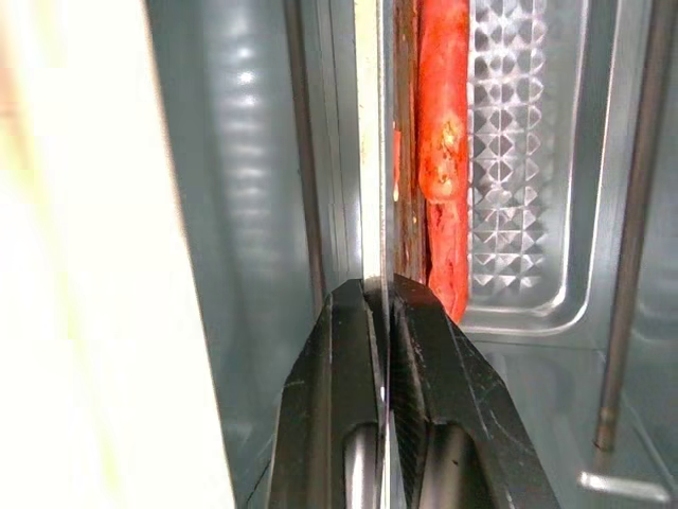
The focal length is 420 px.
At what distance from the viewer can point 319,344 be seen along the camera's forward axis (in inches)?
2.72

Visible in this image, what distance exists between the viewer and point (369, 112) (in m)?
0.077

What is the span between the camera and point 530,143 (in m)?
0.258

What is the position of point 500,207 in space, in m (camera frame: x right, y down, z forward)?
(0.109, -0.030, 0.271)

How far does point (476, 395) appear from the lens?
0.201 ft

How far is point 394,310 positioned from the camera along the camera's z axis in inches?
3.11

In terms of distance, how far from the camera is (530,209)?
0.267m

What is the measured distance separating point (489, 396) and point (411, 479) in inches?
0.70

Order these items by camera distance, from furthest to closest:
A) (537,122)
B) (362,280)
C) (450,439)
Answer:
(537,122), (362,280), (450,439)

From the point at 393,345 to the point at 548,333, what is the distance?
0.766 feet

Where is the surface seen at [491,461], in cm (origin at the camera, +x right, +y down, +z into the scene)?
(2.1, 2.7, 5.4)

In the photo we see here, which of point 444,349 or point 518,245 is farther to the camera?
point 518,245

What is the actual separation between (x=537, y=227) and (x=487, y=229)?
31 millimetres

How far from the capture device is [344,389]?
61 millimetres

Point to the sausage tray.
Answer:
(531, 160)

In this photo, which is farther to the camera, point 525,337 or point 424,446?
point 525,337

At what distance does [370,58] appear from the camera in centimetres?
7.6

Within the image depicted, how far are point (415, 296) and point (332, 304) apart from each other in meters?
0.016
